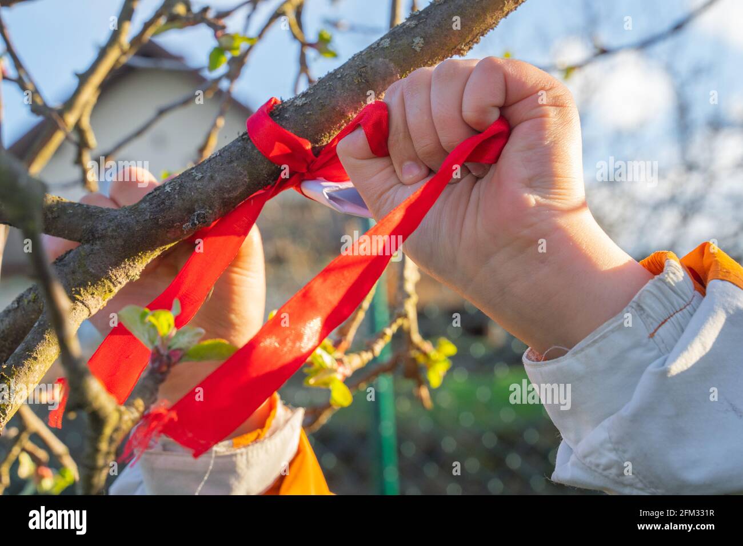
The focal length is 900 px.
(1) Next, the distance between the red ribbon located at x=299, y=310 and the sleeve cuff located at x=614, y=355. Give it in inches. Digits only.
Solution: 3.9
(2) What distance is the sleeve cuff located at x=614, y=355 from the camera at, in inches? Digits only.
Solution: 11.0
